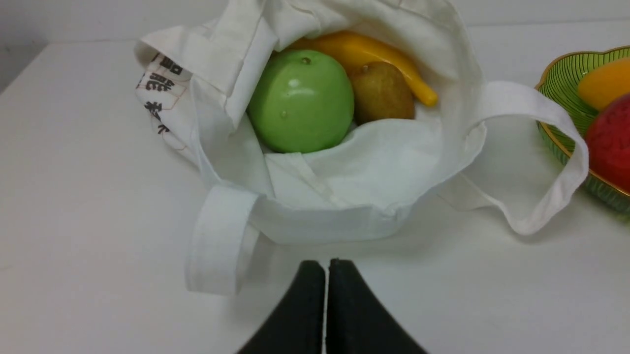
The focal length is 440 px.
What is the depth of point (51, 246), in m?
0.307
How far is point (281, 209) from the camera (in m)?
0.246
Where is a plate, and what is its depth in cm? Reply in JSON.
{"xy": [567, 69], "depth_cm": 40.6}
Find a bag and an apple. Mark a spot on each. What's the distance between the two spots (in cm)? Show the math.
Bag: pixel (337, 194), depth ~ 31.9 cm
Apple: pixel (300, 107), depth ~ 30.7 cm
Difference in the image plane ~ 6.6 cm
Depth difference = 31.9 - 30.7 = 1.2 cm
Total distance = sqrt(difference in the image plane**2 + depth difference**2) = sqrt(6.6**2 + 1.2**2) = 6.7 cm
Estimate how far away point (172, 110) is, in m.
0.333
